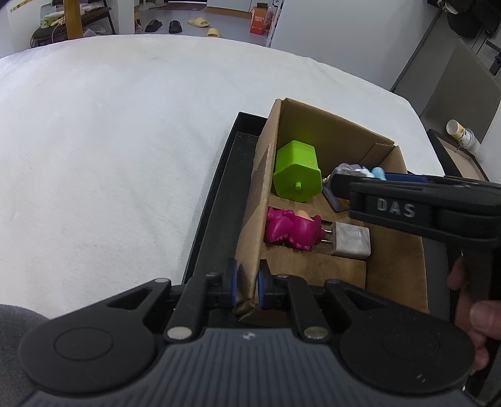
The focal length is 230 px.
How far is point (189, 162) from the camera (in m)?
0.256
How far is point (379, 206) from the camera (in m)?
0.103
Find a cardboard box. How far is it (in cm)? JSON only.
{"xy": [394, 273], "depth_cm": 17.0}
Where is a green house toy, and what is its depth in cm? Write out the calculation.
Location: (296, 177)
Edges: (288, 143), (303, 201)
Size in pixels = √((303 - 288)² + (201 - 143)²) = 60 px
Actual size ≈ 6.2 cm
Distance from the camera = focal length · actual size / size in pixels = 230 · 6.2 / 60 = 23.8 cm
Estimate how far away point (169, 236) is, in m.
0.206
